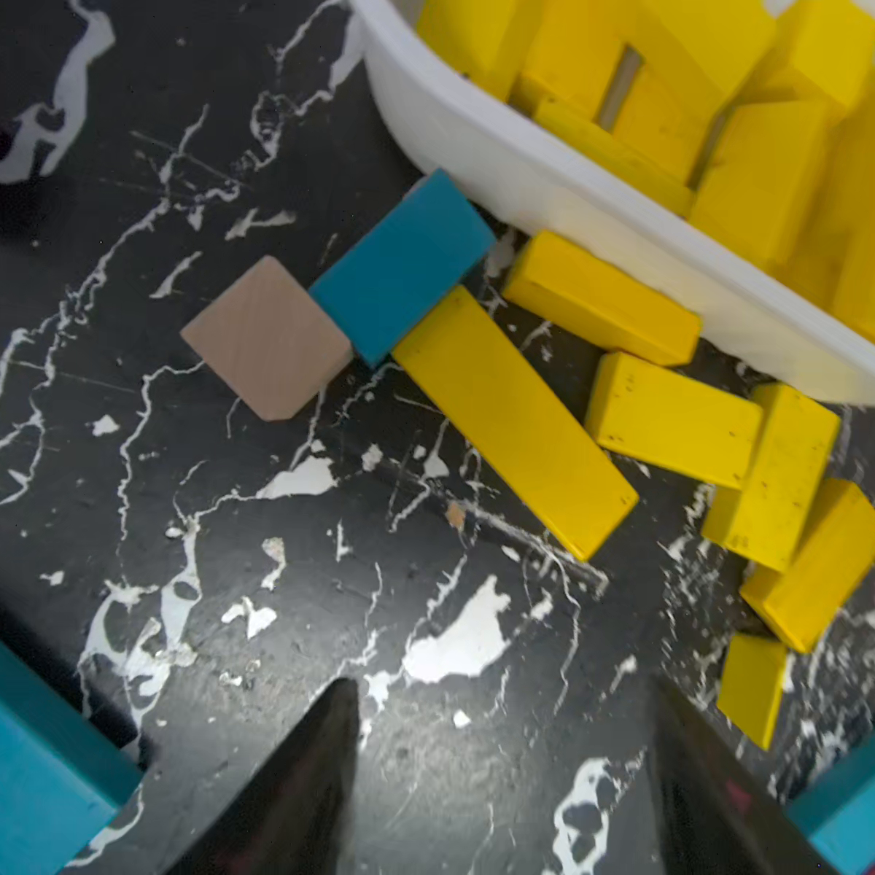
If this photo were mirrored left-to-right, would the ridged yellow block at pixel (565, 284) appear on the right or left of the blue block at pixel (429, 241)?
left
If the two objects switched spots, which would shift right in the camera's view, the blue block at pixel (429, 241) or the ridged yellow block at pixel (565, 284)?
the blue block
